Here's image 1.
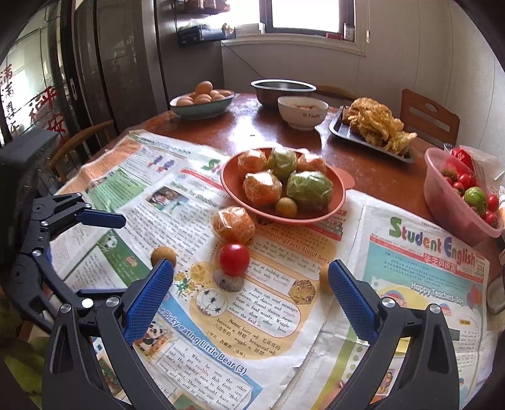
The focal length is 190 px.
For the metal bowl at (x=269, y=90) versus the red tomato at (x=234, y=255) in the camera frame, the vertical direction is up.
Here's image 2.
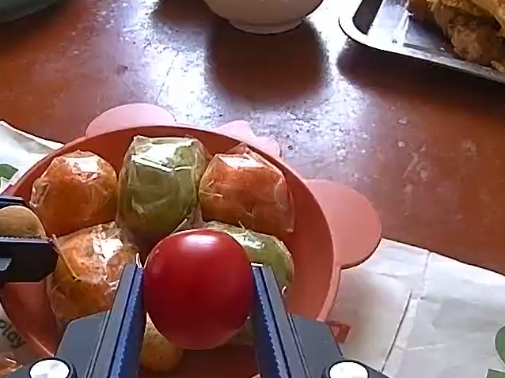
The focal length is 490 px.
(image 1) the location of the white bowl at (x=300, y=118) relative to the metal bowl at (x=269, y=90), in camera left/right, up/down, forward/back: 5 centimetres to the right, 12 centimetres down and 7 centimetres back
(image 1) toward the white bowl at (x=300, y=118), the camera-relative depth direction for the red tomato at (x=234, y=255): farther
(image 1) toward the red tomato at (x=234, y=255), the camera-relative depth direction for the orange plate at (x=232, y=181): closer
